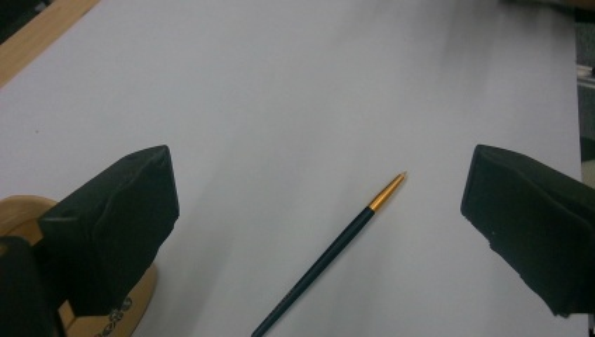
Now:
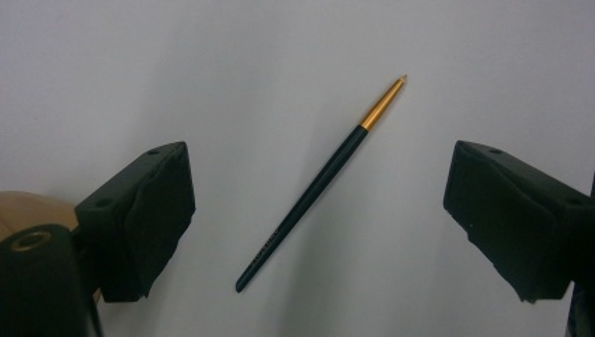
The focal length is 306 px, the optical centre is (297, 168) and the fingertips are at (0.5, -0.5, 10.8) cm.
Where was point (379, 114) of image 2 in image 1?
[384, 199]
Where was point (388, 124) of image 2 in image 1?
[392, 209]
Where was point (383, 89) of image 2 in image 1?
[387, 181]
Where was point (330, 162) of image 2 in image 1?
[343, 233]
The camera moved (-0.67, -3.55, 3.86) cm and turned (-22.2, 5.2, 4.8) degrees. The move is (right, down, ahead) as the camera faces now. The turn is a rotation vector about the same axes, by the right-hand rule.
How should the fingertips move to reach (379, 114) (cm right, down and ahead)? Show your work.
Match in image 1: (384, 199)
Lens distortion: small
Without the rotation = (384, 199) rotated by (22.2, -5.2, -4.8) degrees = (355, 72)
Disparity in y = 72 - 114 = -42 px
Pixels from centre = 72 - 168 = -96 px
Depth = (focal length · move down - pixels from centre · move ahead) / disparity = (306 · (-3.55) - (-96) · 3.86) / (-42) = (-1086.3 - (-370.56)) / (-42) = -715.74 / (-42) = 17.0 cm
Right of the camera = (x - centre x) · depth / focal length = (379 - 297) · 17.0 / 306 = 4.6 cm
Down from the camera = (y - centre y) · depth / focal length = (114 - 168) · 17.0 / 306 = -3.0 cm
Offset = (right, down, depth) - fingertips = (4.6, -3.0, 17.0) - (0.5, -0.5, 10.8) = (4.1, -2.5, 6.2) cm
Between the fingers? no
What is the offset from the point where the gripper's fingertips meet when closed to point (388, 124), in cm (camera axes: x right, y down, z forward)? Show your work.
Match in image 1: (392, 209)
Lens distortion: small
Without the rotation = (392, 209) rotated by (22.2, -5.2, -4.8) degrees = (362, 82)
Disparity in y = 82 - 124 = -42 px
Pixels from centre = 82 - 168 = -86 px
Depth = (focal length · move down - pixels from centre · move ahead) / disparity = (306 · (-3.55) - (-86) · 3.86) / (-42) = (-1086.3 - (-331.96)) / (-42) = -754.34 / (-42) = 18.0 cm
Right of the camera = (x - centre x) · depth / focal length = (388 - 297) · 18.0 / 306 = 5.4 cm
Down from the camera = (y - centre y) · depth / focal length = (124 - 168) · 18.0 / 306 = -2.6 cm
Offset = (right, down, depth) - fingertips = (5.4, -2.6, 18.0) - (0.5, -0.5, 10.8) = (4.9, -2.1, 7.2) cm
Between the fingers? no
